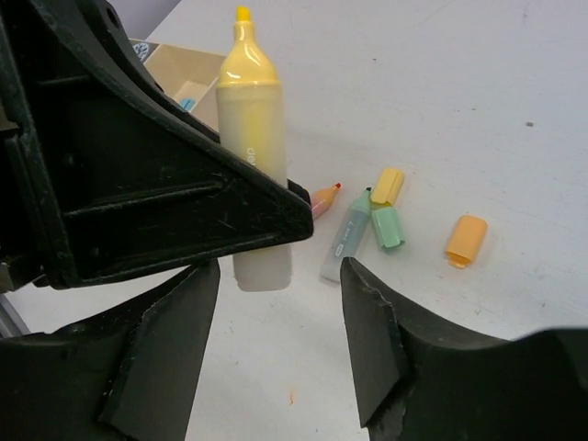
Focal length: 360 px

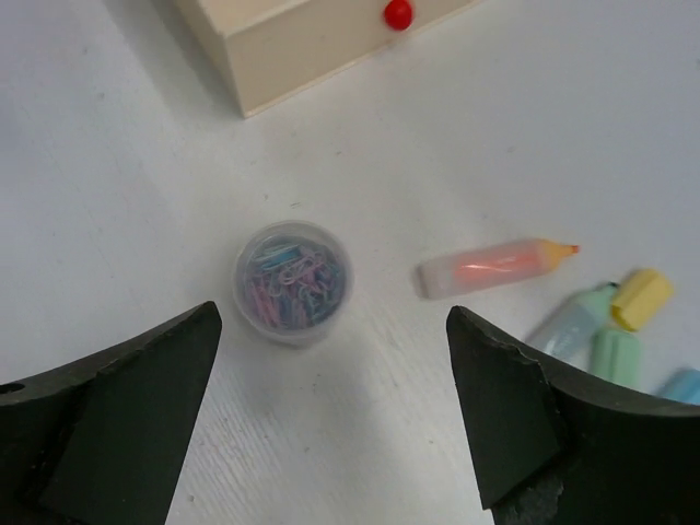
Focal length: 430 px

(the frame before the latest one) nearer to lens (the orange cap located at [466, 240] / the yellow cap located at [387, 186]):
The orange cap.
